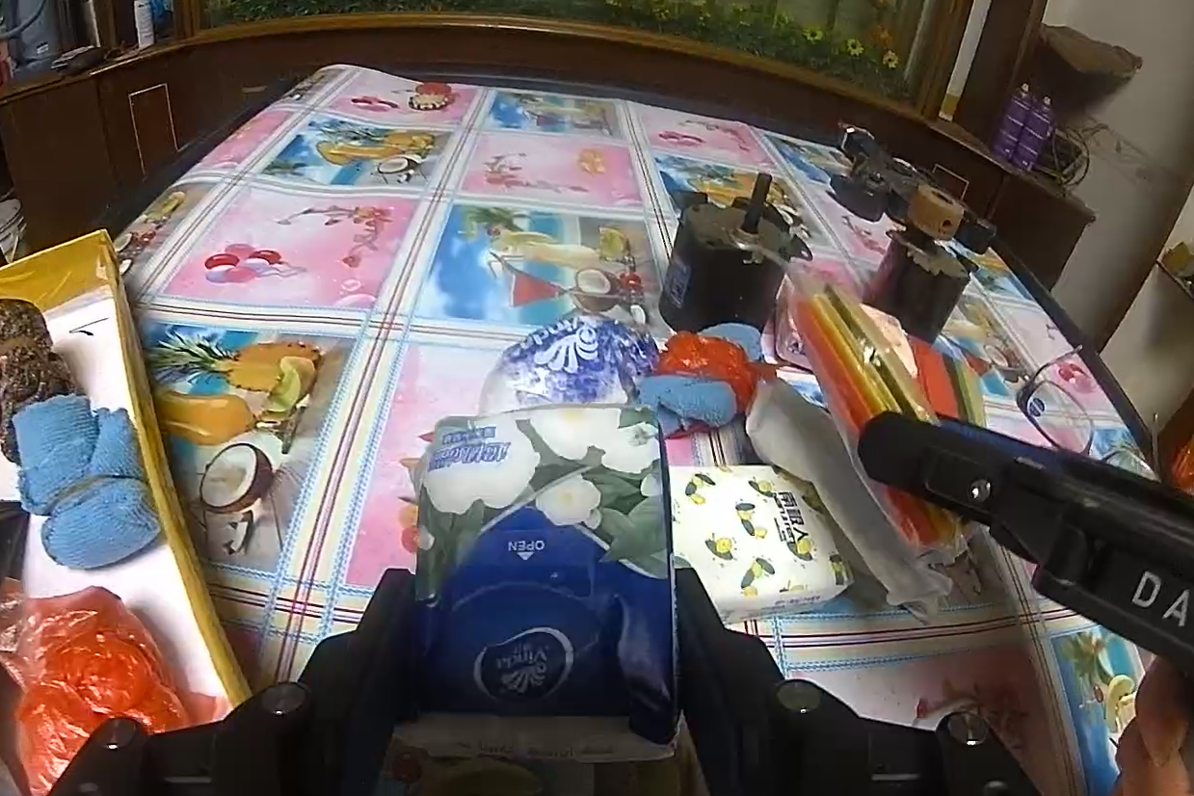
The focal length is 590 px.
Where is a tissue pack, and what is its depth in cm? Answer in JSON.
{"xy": [544, 623], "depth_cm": 10.3}
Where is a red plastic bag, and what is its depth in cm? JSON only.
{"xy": [85, 662], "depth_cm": 11.4}
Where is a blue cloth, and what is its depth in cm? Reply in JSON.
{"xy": [79, 458], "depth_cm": 15.2}
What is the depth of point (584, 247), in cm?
34.8
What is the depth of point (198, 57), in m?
1.034
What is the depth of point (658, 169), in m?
0.452
